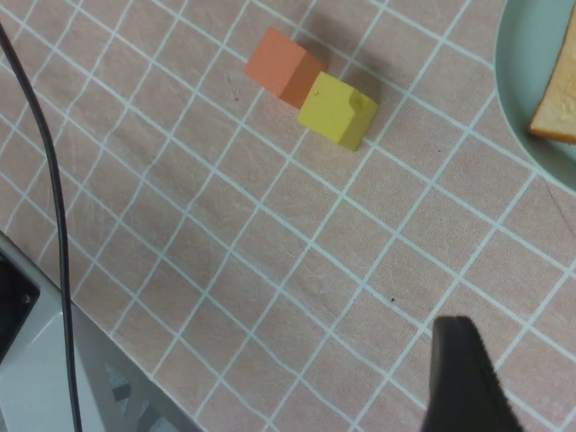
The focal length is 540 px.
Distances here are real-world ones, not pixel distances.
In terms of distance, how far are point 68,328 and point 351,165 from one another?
276 mm

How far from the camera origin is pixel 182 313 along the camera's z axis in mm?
431

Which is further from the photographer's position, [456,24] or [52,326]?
[52,326]

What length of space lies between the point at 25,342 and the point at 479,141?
1.349ft

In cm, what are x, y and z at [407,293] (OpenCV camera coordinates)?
(7.9, 5.1, 35.4)

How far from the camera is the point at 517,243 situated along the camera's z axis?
326mm

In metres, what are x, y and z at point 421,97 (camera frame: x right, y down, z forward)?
(0.089, -0.079, 0.359)

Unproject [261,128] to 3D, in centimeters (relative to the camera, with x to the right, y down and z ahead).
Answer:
(-2.0, -6.6, 41.1)

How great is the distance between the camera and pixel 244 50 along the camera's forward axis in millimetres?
422

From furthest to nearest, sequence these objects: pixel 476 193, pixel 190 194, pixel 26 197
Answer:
pixel 26 197 > pixel 190 194 > pixel 476 193

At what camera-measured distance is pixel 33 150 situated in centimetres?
51.2

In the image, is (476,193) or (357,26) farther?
(357,26)

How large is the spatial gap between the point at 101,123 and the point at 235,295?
0.635ft

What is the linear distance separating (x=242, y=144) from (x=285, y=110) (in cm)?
4.3

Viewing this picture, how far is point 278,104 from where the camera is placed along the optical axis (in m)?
0.406

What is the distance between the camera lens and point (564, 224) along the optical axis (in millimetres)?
316

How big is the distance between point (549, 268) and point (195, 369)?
26.4 cm

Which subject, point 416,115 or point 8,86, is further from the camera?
point 8,86

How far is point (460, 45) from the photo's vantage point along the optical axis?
0.350 metres

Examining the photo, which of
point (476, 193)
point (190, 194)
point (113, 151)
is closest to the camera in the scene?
point (476, 193)

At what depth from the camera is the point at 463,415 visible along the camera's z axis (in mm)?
80

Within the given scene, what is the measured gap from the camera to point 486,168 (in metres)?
0.337

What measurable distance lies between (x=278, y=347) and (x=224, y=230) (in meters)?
0.097
